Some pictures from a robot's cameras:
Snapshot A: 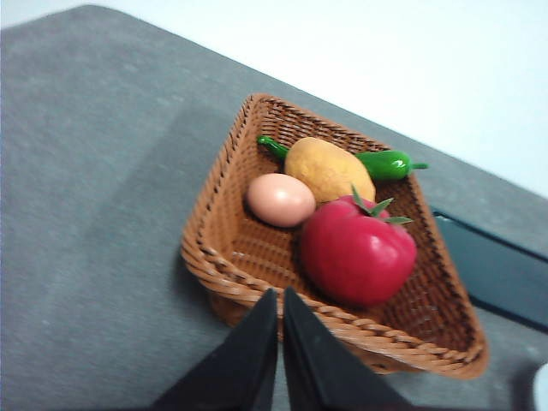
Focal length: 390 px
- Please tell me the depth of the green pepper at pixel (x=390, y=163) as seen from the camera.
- 40.1 cm.
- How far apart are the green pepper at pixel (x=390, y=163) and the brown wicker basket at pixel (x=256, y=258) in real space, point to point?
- 18.8 cm.
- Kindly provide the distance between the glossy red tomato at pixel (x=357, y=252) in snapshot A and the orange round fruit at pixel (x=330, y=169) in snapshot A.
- 11.3 cm.
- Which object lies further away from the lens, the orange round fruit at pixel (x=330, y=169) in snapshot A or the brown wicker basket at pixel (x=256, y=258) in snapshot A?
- The orange round fruit.
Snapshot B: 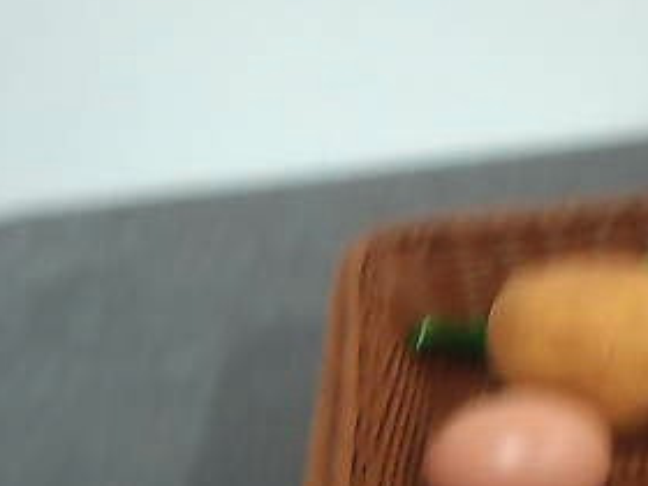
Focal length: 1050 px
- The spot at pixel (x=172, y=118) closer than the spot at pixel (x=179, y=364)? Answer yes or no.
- No.
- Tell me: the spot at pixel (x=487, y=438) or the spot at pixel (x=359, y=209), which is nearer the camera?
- The spot at pixel (x=487, y=438).
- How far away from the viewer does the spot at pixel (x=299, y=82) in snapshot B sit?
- 72.3 cm.
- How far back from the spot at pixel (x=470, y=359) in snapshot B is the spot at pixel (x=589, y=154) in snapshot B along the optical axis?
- 29.1 cm.
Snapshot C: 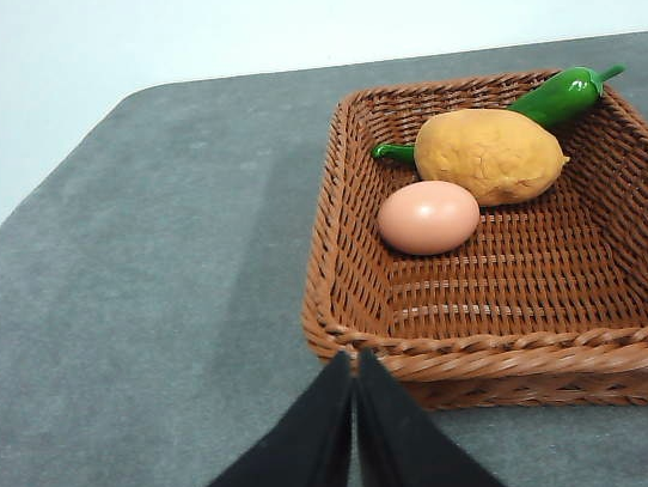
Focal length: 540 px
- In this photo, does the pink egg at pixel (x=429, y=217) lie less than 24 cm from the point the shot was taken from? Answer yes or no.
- No.
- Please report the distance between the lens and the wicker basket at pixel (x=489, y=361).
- 18.9 cm.
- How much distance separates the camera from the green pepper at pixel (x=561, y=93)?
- 36.1 cm.
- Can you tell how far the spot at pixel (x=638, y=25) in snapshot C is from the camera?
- 66.8 cm.
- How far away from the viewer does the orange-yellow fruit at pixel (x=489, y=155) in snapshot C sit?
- 32.2 cm.
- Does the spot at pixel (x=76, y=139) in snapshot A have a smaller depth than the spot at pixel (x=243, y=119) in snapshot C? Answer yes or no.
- Yes.
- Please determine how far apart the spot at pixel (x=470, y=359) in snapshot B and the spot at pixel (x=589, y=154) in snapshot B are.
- 33.3 cm.
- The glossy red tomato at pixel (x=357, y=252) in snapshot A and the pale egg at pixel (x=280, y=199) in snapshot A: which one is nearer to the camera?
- The glossy red tomato.
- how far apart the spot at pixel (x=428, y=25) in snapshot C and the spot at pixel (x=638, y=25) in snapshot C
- 26.9 cm.
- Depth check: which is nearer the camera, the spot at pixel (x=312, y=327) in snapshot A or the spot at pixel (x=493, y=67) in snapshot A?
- The spot at pixel (x=312, y=327) in snapshot A.
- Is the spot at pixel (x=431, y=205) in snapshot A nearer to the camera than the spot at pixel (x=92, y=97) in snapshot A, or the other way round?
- The spot at pixel (x=92, y=97) in snapshot A.
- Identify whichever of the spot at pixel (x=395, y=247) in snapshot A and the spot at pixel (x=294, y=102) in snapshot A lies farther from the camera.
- The spot at pixel (x=294, y=102) in snapshot A.
